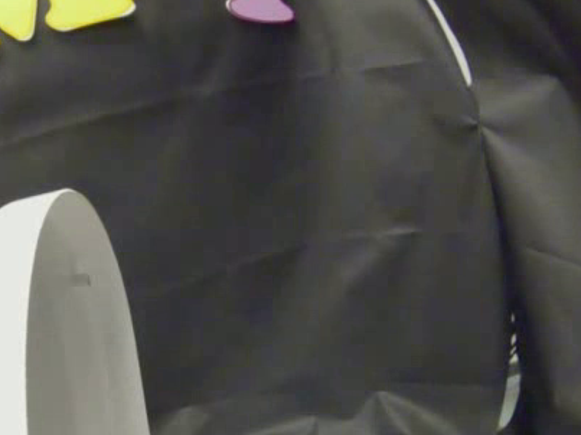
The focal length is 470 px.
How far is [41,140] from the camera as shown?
78.1 centimetres

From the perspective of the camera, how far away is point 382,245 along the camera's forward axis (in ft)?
3.509

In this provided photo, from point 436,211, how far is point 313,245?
12.92 inches

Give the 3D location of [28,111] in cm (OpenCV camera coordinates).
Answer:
(-46.4, -25.3, 76.7)

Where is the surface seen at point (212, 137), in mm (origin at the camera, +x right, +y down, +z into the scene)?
(-144, -182, 920)

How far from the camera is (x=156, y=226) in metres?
0.896

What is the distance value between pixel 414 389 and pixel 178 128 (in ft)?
2.910

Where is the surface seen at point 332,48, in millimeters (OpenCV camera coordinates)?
(144, -435, 999)

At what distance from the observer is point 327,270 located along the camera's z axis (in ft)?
3.445

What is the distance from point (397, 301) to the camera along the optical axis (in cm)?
107.9

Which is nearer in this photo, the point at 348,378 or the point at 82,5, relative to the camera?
the point at 82,5

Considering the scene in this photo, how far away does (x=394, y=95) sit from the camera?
1028 millimetres

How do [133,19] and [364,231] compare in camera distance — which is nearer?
[133,19]

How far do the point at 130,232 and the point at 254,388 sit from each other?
1.659 ft

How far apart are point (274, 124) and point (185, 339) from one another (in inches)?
22.08

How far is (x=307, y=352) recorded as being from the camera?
1057 millimetres

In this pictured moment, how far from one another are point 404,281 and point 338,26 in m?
0.659

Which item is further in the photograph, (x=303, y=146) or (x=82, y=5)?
(x=303, y=146)

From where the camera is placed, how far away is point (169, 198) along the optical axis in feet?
2.946

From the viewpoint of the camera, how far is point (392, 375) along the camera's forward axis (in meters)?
1.091

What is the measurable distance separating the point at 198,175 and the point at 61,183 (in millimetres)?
269
